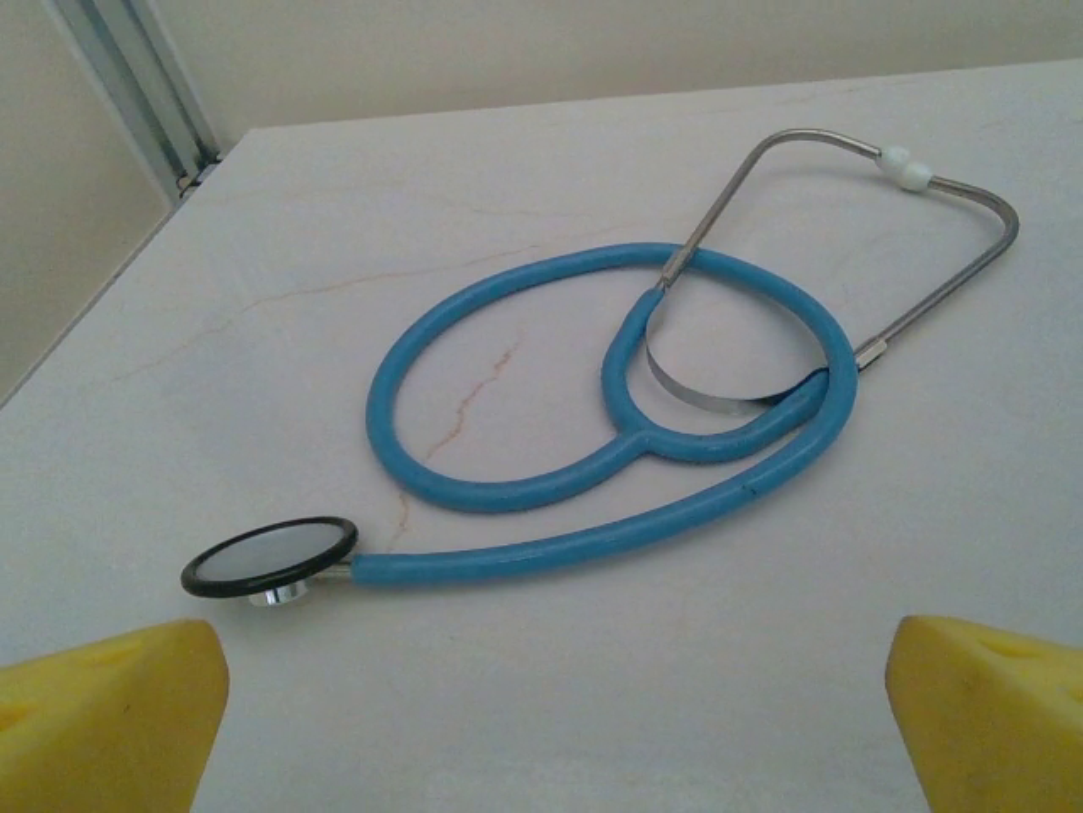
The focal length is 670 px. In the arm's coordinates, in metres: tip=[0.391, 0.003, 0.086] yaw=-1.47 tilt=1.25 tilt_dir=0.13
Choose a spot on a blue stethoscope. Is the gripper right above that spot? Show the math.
Blue stethoscope: at (633, 444)
Where the gripper would land: (587, 801)
Error right in the image ≈ 0.019 m
Error up in the image ≈ 0.095 m
Image right, in the arm's axes = (cos(yaw), sin(yaw)) = (cos(-1.47), sin(-1.47)) = (0.101, -0.995)
Image up, in the arm's axes = (-sin(yaw), cos(yaw)) = (0.995, 0.101)
Move = error right * image right + error up * image up = 0.019 * (0.101, -0.995) + 0.095 * (0.995, 0.101) = (0.096, -0.009) m
New position = tip + move = (0.391, 0.003) + (0.096, -0.009) = (0.487, -0.006) m
Length of the move = sqrt(0.096^2 + (-0.009)^2) = 0.096 m
Lined up (within 0.02 m)? 0.096 >= 0.02, so no
